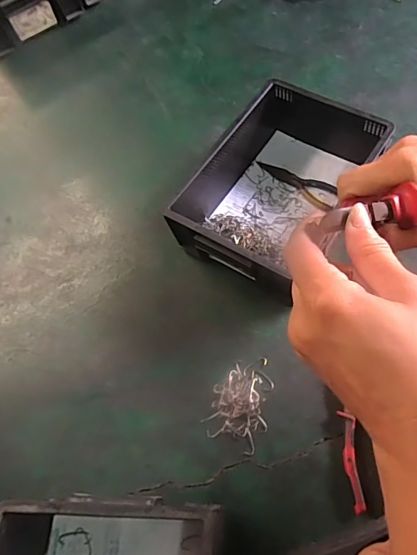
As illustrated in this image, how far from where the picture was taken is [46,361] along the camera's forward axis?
0.73 meters

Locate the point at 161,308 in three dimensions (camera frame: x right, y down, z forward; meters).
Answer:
(-0.074, 0.051, 0.731)

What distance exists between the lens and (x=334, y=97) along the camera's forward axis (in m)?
0.88

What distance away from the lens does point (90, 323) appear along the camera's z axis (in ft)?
2.44

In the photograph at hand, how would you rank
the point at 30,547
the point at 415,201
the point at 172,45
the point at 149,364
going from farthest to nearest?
the point at 172,45, the point at 149,364, the point at 30,547, the point at 415,201

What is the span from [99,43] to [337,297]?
43.53 inches

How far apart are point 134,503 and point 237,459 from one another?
0.527 feet

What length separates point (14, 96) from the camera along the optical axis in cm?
103.3

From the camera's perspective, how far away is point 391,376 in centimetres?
16.6

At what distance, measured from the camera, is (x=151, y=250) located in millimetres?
786

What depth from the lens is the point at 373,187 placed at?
262 mm

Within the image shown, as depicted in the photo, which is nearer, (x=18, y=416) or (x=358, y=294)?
(x=358, y=294)

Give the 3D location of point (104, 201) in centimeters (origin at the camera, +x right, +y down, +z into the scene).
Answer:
(-18.9, -14.3, 85.3)

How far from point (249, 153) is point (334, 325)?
2.357 ft

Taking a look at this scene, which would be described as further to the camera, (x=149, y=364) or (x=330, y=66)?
(x=330, y=66)

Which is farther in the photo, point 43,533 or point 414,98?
point 414,98

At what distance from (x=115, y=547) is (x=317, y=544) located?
260 millimetres

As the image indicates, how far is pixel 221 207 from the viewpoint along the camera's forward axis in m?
0.80

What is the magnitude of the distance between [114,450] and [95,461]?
30 mm

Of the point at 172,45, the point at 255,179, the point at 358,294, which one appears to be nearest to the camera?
the point at 358,294

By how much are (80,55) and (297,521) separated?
1.07 metres

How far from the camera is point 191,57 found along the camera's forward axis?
3.249 feet

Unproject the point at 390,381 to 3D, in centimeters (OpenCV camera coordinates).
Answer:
(7.5, 4.3, 16.7)
